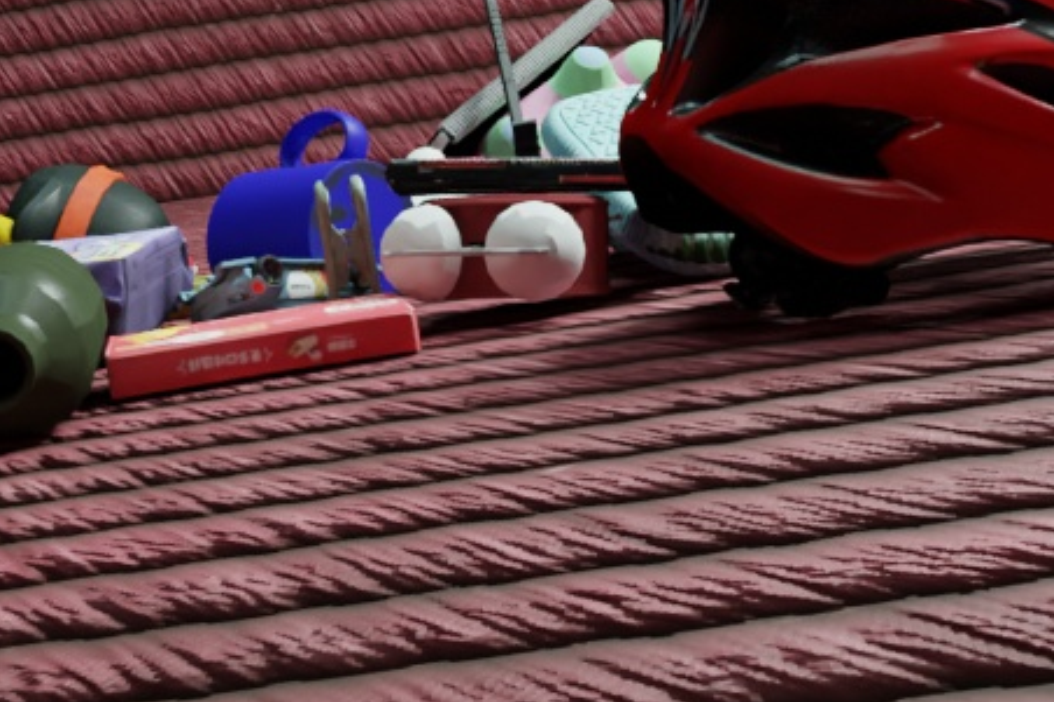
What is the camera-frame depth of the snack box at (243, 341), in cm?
94.1
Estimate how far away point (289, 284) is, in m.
1.02
